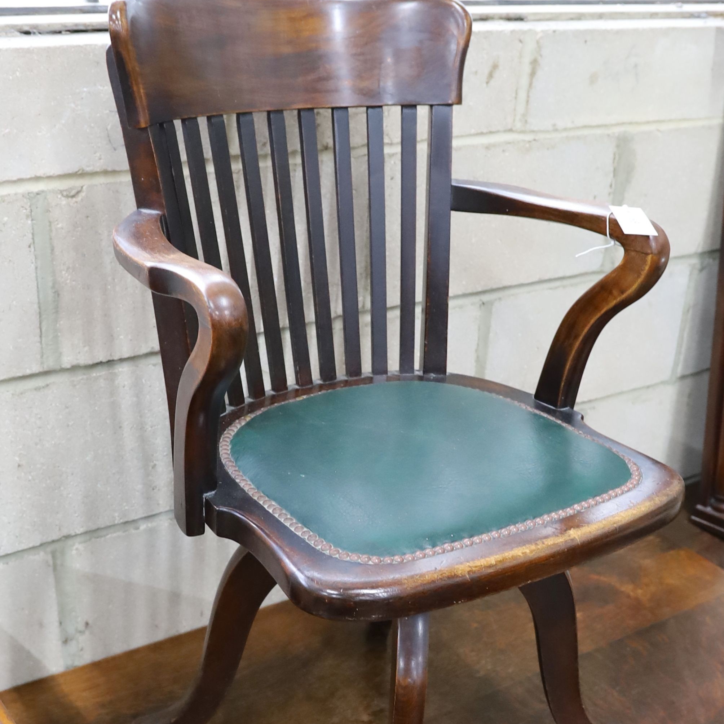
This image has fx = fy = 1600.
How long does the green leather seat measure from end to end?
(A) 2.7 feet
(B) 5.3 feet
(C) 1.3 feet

(C)

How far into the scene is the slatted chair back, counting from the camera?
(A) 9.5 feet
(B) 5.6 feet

(B)

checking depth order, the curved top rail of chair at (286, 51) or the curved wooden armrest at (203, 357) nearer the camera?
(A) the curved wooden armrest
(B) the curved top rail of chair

(A)

